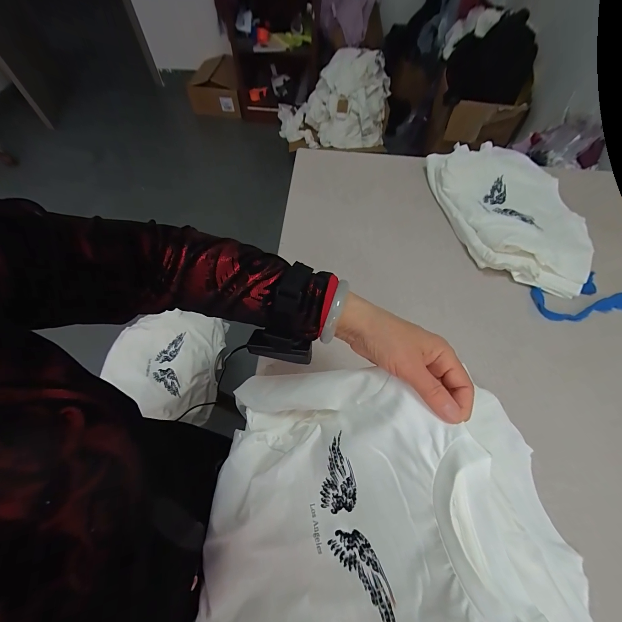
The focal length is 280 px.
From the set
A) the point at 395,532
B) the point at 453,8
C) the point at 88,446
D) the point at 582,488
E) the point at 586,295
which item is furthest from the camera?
the point at 453,8

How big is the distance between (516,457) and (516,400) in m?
0.093

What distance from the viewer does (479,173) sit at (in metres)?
0.676

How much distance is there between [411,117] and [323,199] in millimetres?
2142

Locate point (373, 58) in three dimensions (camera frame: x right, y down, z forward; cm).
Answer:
(36.7, -147.7, 166.2)

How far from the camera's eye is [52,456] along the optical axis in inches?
6.58

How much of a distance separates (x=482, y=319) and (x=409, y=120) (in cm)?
244.1

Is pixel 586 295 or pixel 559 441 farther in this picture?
pixel 586 295

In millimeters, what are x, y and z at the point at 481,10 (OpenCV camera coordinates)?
(1040, -1832, 1728)

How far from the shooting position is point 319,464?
0.343m

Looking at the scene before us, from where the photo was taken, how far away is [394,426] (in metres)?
0.261

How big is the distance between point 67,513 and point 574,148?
1.739 m

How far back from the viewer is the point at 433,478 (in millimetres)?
243

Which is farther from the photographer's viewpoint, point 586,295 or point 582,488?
point 586,295

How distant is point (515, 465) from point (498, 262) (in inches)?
14.07

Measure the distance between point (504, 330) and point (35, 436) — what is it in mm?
643

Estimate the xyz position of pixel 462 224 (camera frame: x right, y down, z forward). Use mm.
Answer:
(332, -190, 622)

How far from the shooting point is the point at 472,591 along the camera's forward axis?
214mm

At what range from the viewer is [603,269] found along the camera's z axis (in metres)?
0.802

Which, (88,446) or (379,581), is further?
(379,581)

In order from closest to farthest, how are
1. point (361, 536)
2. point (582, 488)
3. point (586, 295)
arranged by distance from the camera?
point (361, 536)
point (582, 488)
point (586, 295)

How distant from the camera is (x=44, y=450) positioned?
6.48 inches

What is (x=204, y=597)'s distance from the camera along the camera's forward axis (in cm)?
35.6
